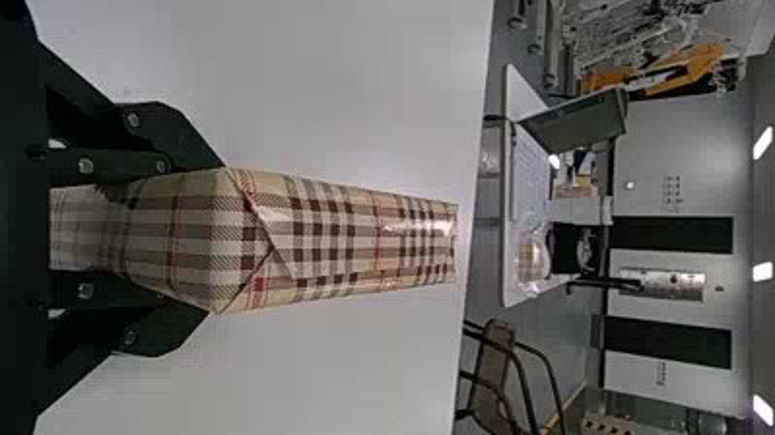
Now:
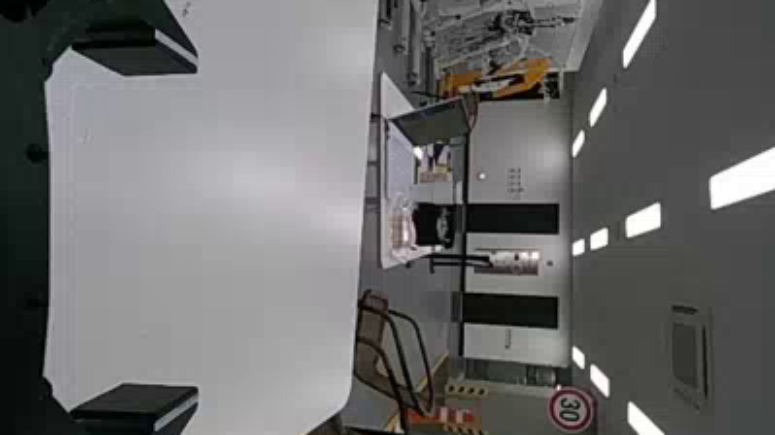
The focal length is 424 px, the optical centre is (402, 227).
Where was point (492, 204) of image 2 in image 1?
[642, 218]
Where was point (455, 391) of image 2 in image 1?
[594, 428]
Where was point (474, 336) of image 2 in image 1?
[618, 366]
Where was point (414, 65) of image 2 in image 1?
[551, 65]
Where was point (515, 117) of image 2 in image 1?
[674, 117]
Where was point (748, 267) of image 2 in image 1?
out of view
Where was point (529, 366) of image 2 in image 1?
[690, 409]
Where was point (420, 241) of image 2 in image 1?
[555, 269]
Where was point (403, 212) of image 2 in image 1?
[533, 236]
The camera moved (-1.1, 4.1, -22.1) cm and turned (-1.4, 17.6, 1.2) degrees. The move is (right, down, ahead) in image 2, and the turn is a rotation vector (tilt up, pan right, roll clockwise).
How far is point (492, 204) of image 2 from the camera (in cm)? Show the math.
Same point in image 1: (642, 218)
Lens distortion: small
With the camera's turn undone = (642, 218) rotated by (1.4, -17.6, -1.2) degrees = (491, 206)
Disparity in y = 206 - 204 = 2 px, too small to triangulate
Depth by eye ≈ 1081.7 cm
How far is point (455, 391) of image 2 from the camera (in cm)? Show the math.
Same point in image 1: (594, 428)
Lens distortion: small
With the camera's turn undone = (594, 428) rotated by (1.4, -17.6, -1.2) degrees = (455, 397)
Disparity in y = 397 - 391 = 6 px, too small to triangulate
Depth by eye ≈ 797.9 cm
